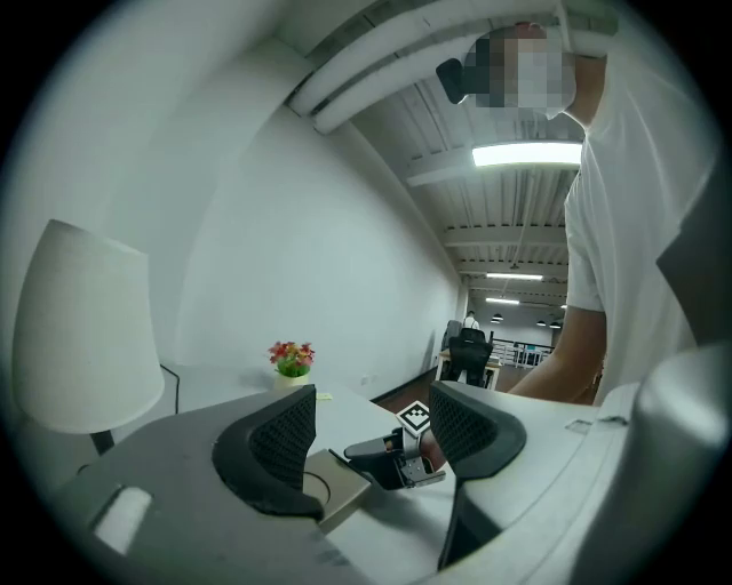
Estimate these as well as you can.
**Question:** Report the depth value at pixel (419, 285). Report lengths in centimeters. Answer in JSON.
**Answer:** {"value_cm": 231.5}

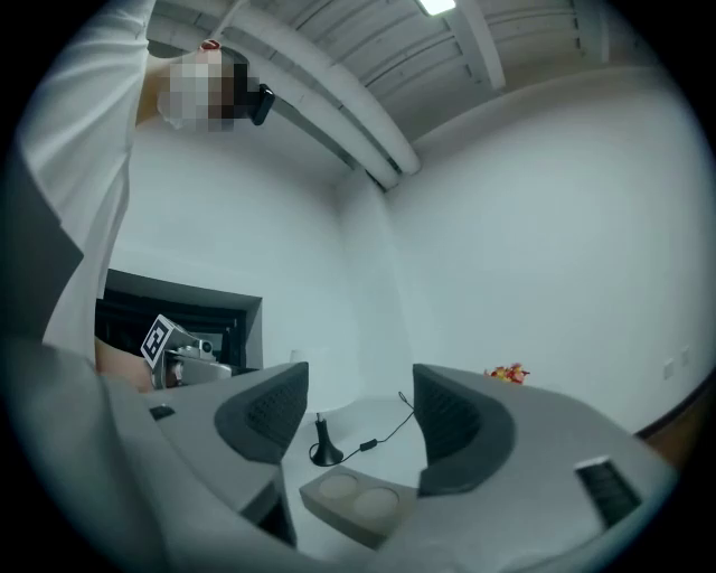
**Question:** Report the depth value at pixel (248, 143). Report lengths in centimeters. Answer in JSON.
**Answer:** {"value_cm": 92.3}

